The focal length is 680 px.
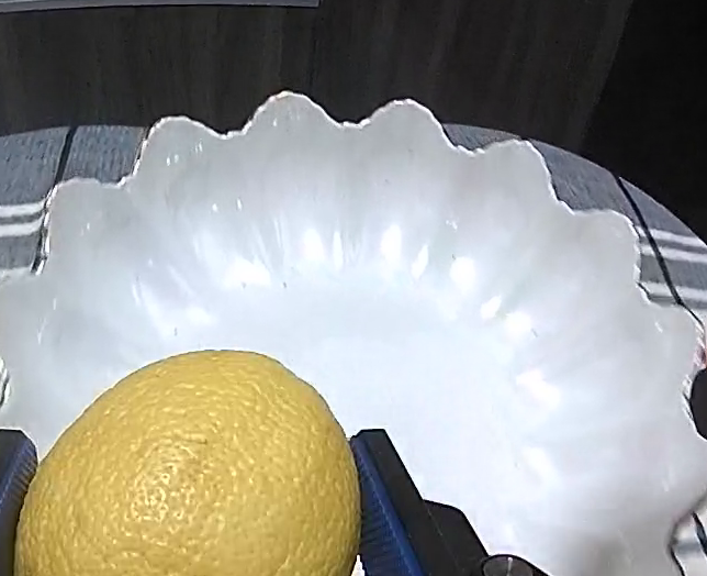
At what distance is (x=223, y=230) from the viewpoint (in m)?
0.314

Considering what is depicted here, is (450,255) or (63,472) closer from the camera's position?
(63,472)

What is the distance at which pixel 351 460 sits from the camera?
4.30 inches

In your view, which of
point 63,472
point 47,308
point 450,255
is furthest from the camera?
point 450,255

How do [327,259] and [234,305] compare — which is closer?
[234,305]

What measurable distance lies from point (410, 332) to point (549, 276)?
0.244ft

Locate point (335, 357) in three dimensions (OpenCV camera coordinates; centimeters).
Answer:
(-0.8, 3.1, 30.3)

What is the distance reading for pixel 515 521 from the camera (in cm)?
26.3

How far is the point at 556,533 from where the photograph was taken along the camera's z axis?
0.840 feet

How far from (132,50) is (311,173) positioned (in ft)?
1.685

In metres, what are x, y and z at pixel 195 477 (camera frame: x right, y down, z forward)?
(-0.020, 0.025, 0.085)

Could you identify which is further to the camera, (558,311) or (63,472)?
(558,311)

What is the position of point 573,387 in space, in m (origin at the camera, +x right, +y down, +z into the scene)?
(0.104, 0.045, 0.301)

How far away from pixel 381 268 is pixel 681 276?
207 mm

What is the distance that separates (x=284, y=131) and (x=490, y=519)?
0.662 ft

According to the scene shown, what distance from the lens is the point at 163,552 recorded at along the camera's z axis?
0.079m

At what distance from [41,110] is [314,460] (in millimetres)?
804

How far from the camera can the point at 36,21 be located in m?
0.669

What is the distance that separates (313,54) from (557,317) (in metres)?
0.575

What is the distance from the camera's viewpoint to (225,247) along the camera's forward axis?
12.40 inches

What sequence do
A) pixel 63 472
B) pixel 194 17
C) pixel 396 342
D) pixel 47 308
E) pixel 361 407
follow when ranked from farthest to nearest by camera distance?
pixel 194 17 → pixel 396 342 → pixel 361 407 → pixel 47 308 → pixel 63 472

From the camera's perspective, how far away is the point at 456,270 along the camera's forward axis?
340mm

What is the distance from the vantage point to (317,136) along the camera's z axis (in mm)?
329
